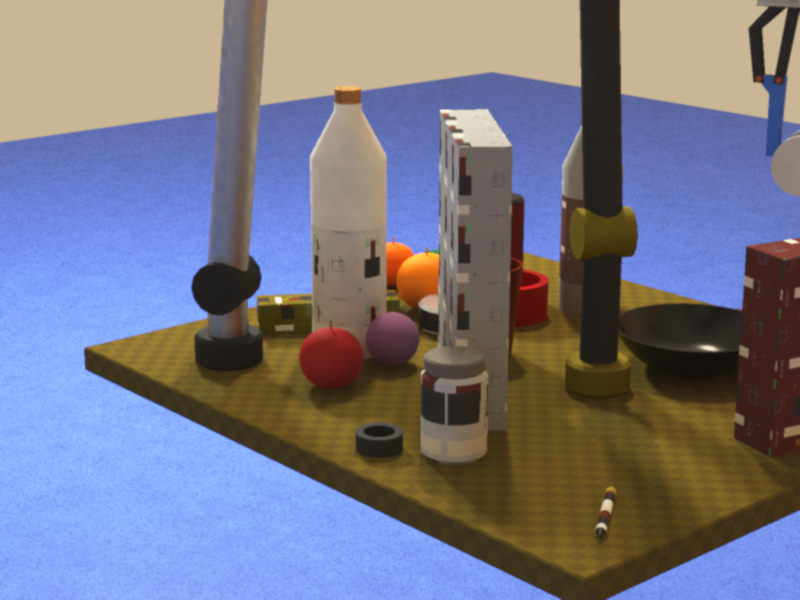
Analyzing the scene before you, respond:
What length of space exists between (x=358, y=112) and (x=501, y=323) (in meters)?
0.343

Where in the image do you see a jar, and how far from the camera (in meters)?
(454, 405), 1.556 meters

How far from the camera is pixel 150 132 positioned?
6.596 m

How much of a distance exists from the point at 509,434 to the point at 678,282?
2.942m

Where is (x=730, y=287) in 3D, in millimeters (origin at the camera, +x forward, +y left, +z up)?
(4471, -916, 35)

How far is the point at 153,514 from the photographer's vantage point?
9.946 feet

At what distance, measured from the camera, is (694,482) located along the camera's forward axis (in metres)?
1.541

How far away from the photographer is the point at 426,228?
200.59 inches

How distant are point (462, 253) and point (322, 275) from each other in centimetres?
29.8

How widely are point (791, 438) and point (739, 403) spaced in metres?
0.063

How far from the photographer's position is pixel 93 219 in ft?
17.067

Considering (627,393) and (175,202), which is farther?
(175,202)

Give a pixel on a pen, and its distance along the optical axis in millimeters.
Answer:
[605, 512], 1452 millimeters

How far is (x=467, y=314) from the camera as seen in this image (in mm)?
1628

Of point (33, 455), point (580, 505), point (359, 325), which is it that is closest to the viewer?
point (580, 505)

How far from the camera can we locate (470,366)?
155.1cm

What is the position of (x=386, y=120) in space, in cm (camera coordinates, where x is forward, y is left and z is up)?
(685.5, 5.7, 76.3)

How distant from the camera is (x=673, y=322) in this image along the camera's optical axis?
6.319 ft
